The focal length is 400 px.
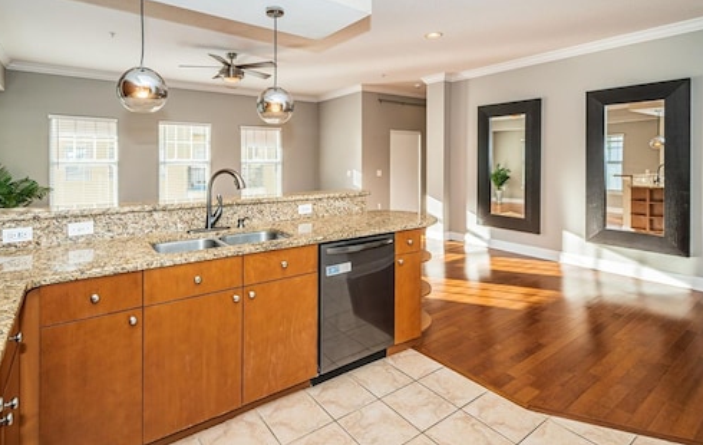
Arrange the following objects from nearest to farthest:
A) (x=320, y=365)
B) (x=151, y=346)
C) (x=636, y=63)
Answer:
(x=151, y=346)
(x=320, y=365)
(x=636, y=63)

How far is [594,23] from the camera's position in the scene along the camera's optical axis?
13.2 ft

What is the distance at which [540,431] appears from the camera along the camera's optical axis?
214cm

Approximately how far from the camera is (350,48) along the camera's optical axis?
15.1 ft

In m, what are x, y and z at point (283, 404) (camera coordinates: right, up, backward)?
(-0.39, -1.01, -2.28)

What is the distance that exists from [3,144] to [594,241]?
25.3 ft

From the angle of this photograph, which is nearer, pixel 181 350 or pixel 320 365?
pixel 181 350

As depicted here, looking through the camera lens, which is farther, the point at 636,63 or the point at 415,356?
the point at 636,63

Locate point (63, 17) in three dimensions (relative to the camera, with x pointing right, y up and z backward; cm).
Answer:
(-272, 193, -342)

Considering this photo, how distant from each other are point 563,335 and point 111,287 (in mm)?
3135

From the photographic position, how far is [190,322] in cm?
187

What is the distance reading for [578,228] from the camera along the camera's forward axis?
16.9 feet

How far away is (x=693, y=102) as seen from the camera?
4.12m

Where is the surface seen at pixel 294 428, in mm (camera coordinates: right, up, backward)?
(-302, -1050, -2094)

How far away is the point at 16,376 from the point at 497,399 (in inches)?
90.7

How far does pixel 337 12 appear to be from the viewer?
7.86ft

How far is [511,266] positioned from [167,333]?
4.39 m

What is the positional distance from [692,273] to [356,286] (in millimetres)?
3916

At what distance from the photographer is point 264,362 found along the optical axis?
216cm

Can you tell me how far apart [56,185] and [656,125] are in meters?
7.60

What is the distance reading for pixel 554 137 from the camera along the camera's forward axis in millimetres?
5252

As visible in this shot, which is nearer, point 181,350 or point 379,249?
point 181,350

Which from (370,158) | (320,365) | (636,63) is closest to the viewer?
(320,365)
